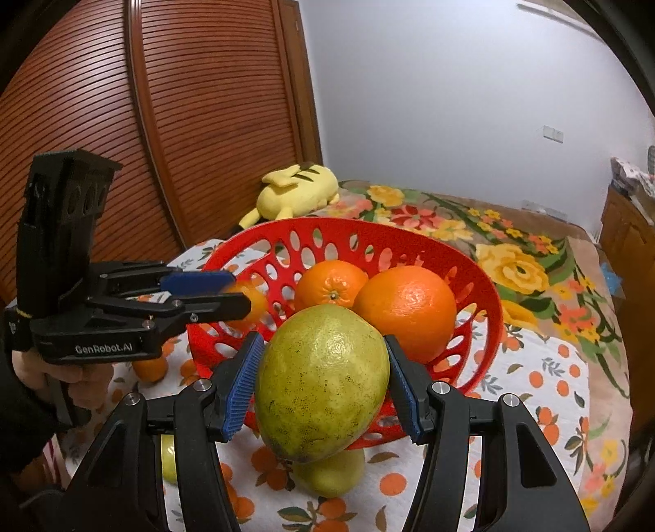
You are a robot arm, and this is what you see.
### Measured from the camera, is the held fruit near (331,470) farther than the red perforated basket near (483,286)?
No.

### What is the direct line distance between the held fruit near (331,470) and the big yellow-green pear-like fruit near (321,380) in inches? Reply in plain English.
I'd say 4.1 in.

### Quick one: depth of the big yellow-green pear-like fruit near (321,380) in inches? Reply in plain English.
I'd estimate 3.0 in.

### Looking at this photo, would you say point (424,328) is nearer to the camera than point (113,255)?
Yes.

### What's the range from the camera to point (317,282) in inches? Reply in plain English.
8.7 in.

